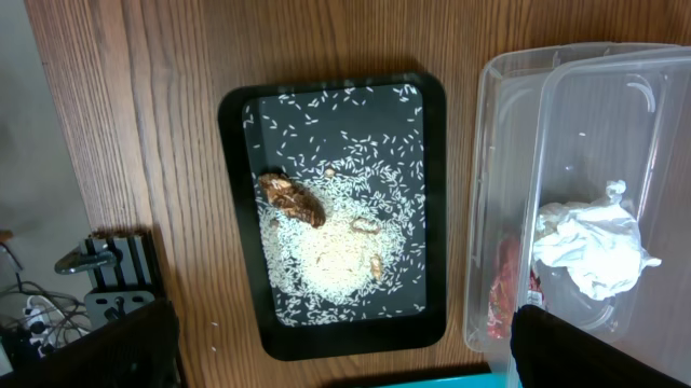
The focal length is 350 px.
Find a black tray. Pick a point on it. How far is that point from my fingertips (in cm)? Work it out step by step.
Where the fingertips would meet: pixel (344, 318), depth ≈ 9.5 cm
Black tray: pixel (406, 330), depth ≈ 39.4 cm
Ahead = object depth - fingertip depth = 39.4 - 9.5 = 29.9 cm
Right of the fingertips ≈ 6.7 cm
Down from the fingertips ≈ 11.9 cm
Distance = √(ahead² + right² + down²) = √(29.9² + 6.7² + 11.9²) = 32.9 cm
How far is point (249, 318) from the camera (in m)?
0.387
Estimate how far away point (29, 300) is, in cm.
99.3
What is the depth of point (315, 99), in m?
0.314
